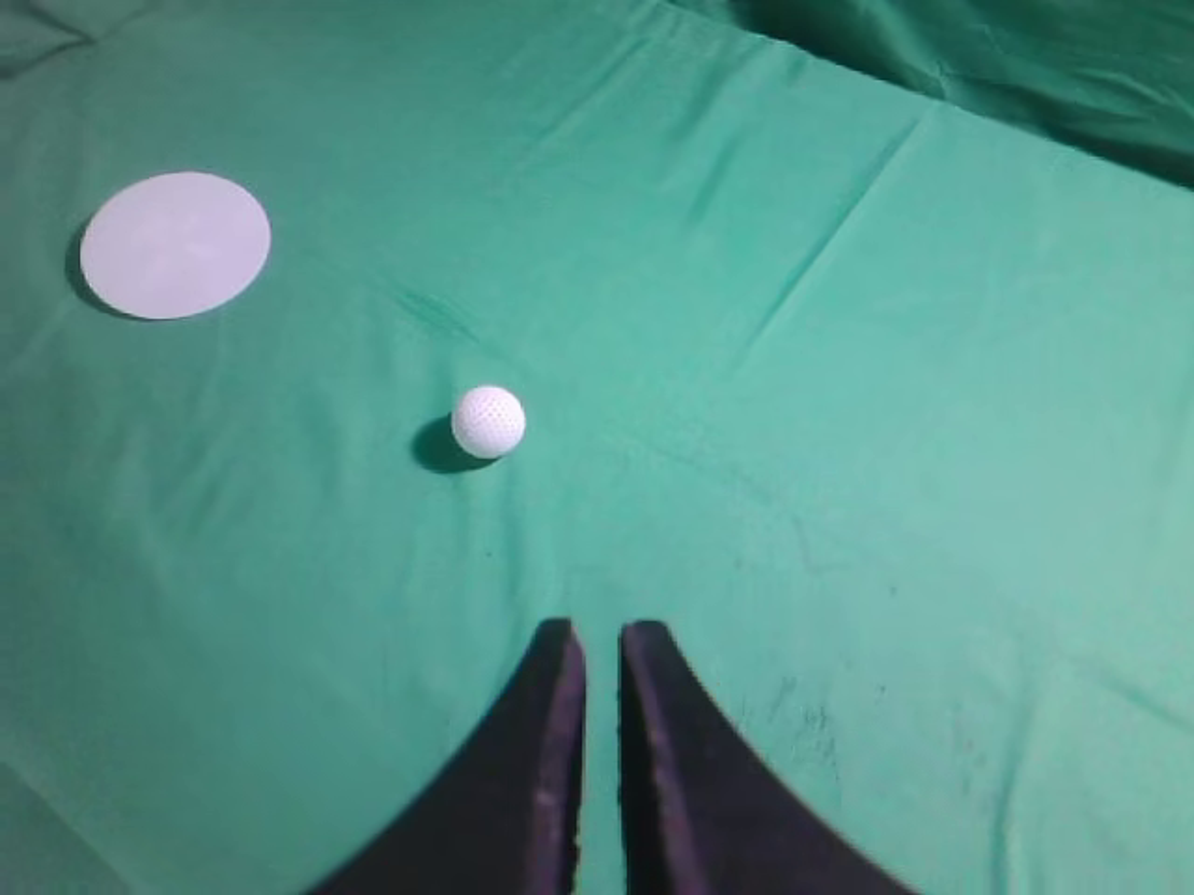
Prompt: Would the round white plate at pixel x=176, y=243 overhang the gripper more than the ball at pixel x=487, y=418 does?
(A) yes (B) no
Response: A

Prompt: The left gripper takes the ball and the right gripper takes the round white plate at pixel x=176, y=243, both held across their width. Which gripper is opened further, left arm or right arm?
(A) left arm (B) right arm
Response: B

